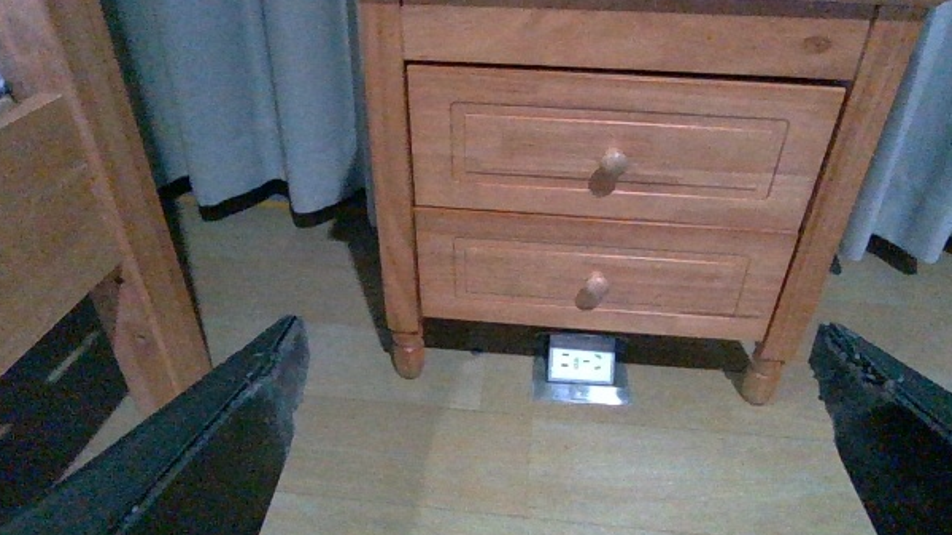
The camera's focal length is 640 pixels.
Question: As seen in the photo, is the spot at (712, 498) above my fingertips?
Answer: no

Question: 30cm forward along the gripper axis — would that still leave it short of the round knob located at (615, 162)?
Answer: yes

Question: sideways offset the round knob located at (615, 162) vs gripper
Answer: 8.7cm right

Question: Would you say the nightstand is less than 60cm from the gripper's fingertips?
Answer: yes

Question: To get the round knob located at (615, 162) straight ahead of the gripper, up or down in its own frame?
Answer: down

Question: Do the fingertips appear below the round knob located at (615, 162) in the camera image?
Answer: yes

